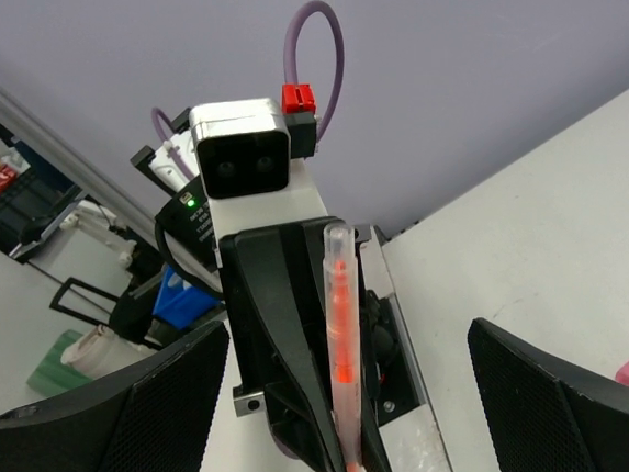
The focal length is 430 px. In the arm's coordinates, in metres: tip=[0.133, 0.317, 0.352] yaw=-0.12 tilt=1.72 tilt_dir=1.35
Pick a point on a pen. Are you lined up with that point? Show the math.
Pen: at (341, 360)
Where the gripper would land if lowered vertically: below the picture
Offset right in the picture ≈ -0.007 m
Offset up in the picture ≈ -0.011 m, after correcting for the viewing angle (in raw pixels, the point is above the landing spot)
Picture right, in the arm's axes = (cos(yaw), sin(yaw)) = (cos(-0.12), sin(-0.12)) = (0.993, -0.120)
Picture up, in the arm's axes = (-sin(yaw), cos(yaw)) = (0.120, 0.993)
Move = offset right * picture right + offset up * picture up = -0.007 * (0.993, -0.120) + (-0.011) * (0.120, 0.993) = (-0.008, -0.010) m
New position = tip + move = (0.133, 0.317) + (-0.008, -0.010) = (0.125, 0.307) m
Distance to move = sqrt((-0.008)^2 + (-0.010)^2) = 0.013 m
Lined up (within 0.02 m)? 0.013 < 0.02, so yes
